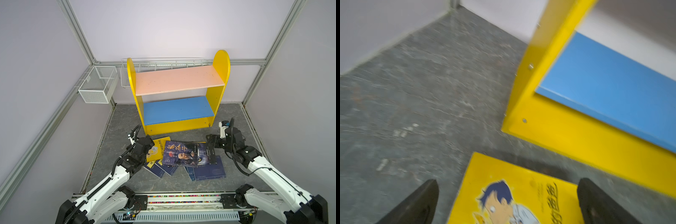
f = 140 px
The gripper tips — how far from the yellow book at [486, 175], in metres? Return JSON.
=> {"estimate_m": 0.142}
